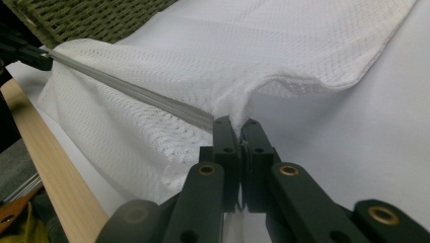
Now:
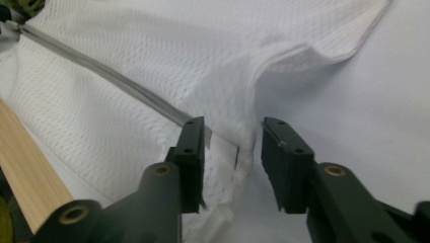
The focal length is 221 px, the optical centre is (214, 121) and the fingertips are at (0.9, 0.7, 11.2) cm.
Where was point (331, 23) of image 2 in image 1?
[334, 62]
